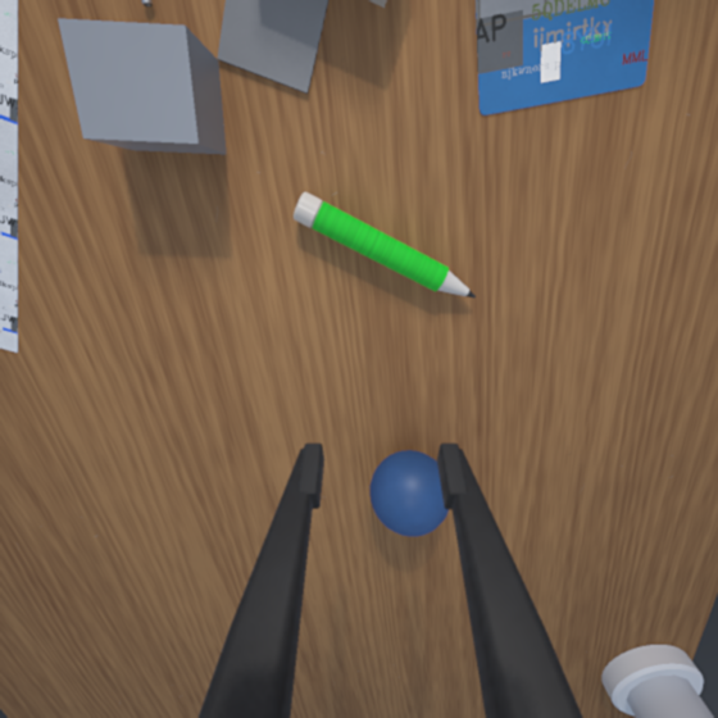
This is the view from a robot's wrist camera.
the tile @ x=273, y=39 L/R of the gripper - Left.
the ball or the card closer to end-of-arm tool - The ball.
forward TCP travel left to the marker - 12.1 centimeters.
